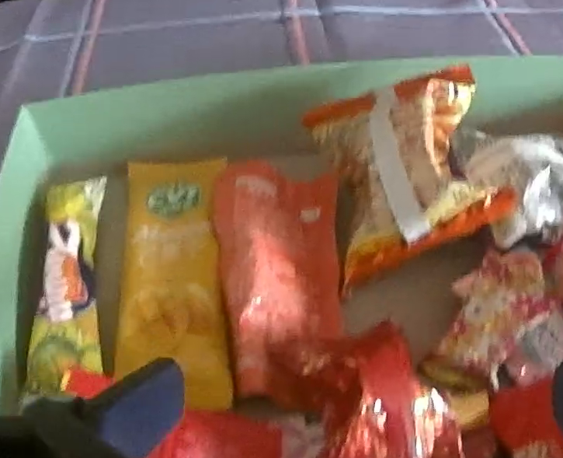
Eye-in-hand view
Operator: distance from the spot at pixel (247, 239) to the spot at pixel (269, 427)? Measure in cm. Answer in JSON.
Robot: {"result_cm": 8}
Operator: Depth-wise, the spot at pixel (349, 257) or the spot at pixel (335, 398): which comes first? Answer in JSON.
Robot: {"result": "spot at pixel (335, 398)"}
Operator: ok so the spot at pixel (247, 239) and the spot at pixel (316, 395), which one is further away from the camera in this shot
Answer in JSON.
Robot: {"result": "spot at pixel (247, 239)"}
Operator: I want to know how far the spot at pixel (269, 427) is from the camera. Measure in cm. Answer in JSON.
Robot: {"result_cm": 20}
